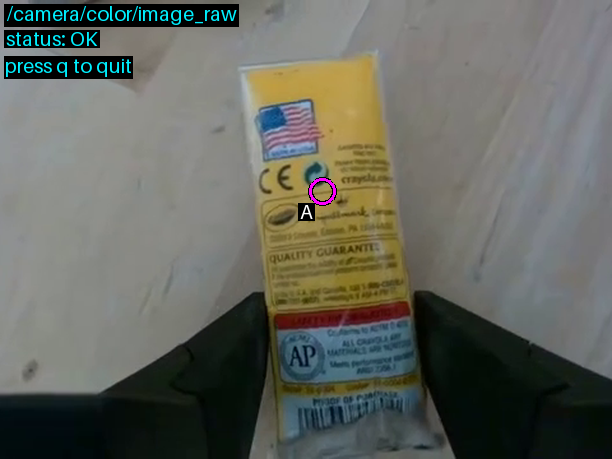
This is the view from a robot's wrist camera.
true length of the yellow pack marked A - 7.6 centimetres
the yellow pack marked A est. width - 3.0 centimetres
